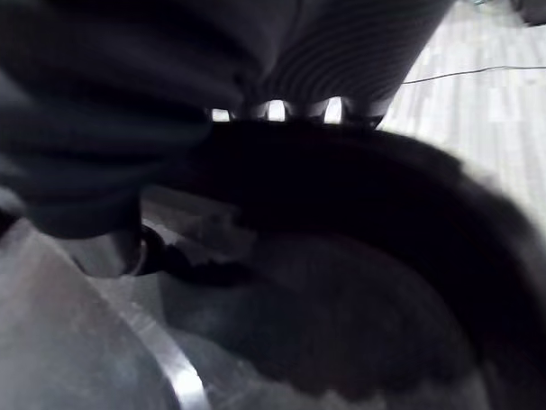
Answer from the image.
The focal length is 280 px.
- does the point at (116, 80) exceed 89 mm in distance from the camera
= No
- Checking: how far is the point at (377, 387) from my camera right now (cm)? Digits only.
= 9.6
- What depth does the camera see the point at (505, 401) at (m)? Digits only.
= 0.082
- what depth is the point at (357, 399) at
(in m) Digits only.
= 0.094
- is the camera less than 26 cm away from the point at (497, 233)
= Yes
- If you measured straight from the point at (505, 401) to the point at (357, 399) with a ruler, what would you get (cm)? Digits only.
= 4.1
